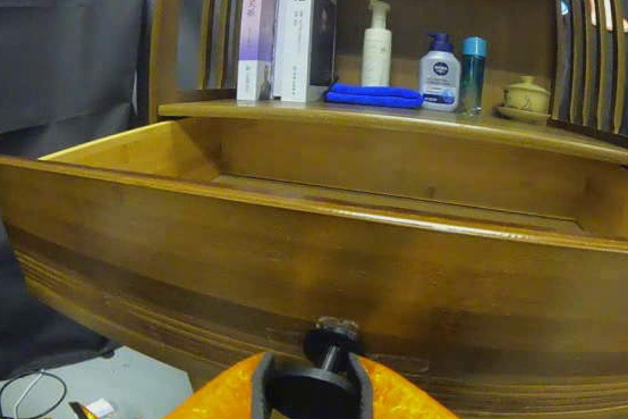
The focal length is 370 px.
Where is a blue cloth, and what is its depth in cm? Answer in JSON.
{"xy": [374, 95], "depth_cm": 48.4}
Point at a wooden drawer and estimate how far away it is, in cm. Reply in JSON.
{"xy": [379, 288], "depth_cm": 13.2}
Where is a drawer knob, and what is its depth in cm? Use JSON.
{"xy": [316, 379], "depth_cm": 11.0}
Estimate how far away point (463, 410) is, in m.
0.147
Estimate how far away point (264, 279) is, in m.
0.146
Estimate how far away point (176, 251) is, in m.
0.155
